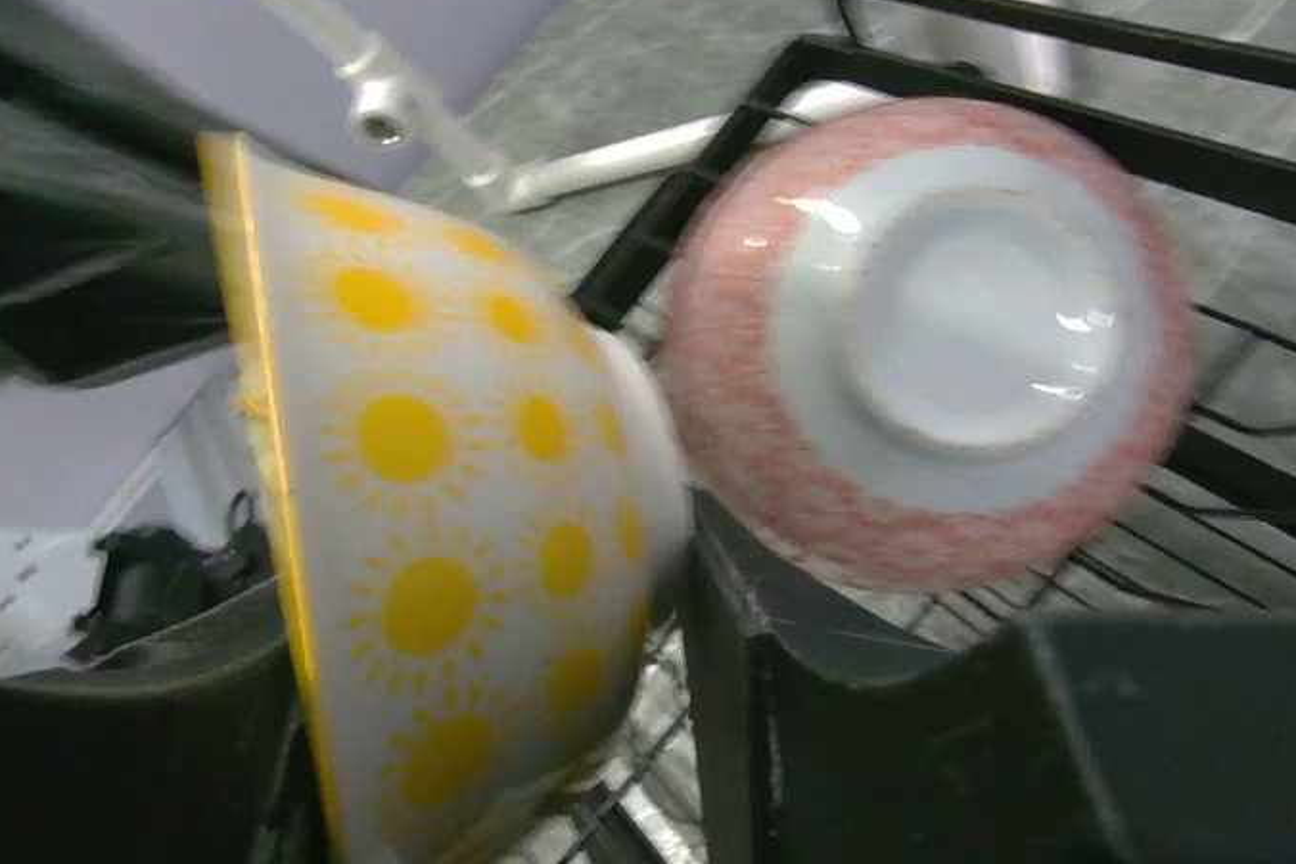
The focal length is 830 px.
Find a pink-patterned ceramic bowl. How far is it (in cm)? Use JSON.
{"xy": [928, 347], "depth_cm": 14.7}
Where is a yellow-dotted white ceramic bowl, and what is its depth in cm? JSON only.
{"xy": [476, 489], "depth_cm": 8.4}
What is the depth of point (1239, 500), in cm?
31.9
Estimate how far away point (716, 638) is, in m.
0.10
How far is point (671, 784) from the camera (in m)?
0.42
